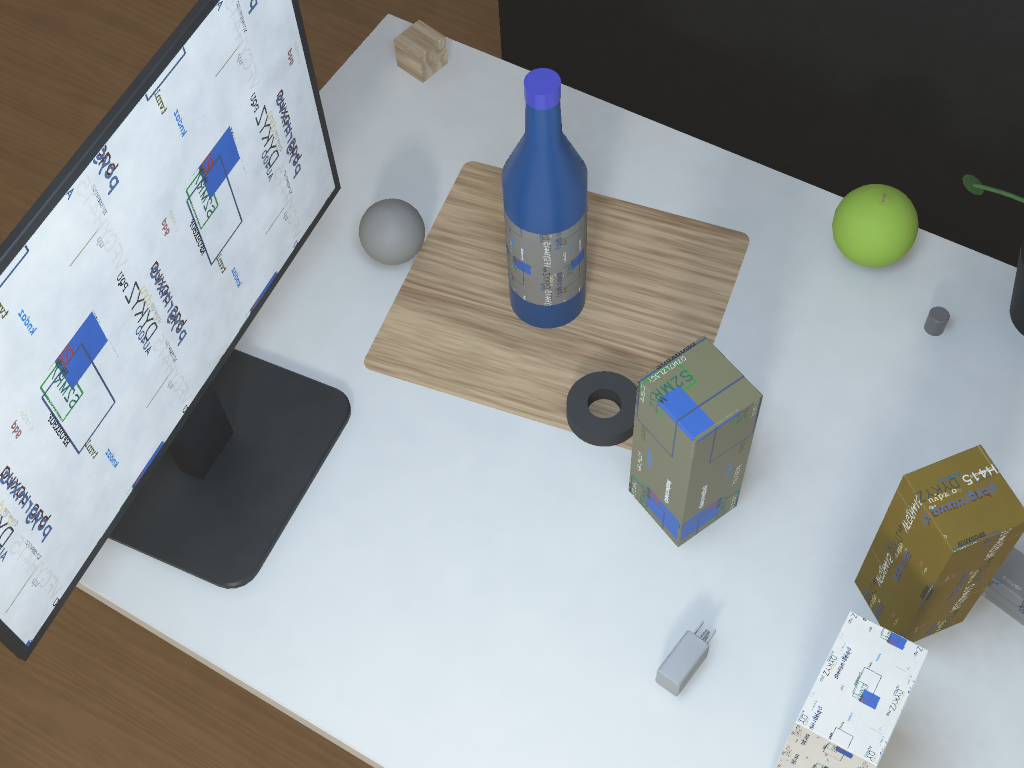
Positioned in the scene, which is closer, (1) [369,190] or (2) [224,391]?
(2) [224,391]

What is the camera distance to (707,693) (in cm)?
111.0

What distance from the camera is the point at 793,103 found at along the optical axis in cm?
167.3

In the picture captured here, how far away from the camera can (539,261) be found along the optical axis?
1215 mm

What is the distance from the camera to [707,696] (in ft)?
3.638

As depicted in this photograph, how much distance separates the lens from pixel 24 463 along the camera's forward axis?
0.929 metres

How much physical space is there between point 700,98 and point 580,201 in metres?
0.657

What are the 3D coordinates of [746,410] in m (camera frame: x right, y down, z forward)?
(0.183, 0.021, 1.034)

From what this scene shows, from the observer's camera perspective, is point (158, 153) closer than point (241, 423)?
Yes

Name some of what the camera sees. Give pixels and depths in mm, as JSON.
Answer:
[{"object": "block", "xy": [421, 51], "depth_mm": 1456}]

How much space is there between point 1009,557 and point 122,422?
73.9cm

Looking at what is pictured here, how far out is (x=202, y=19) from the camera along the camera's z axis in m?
0.944

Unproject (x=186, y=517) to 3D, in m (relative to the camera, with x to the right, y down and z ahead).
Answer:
(-0.295, 0.121, 1.203)

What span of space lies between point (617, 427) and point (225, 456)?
1.198 ft

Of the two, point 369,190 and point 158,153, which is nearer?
point 158,153

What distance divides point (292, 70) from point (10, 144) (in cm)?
141.1

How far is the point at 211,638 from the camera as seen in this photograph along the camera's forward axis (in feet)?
3.781

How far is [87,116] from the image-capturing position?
233.7cm
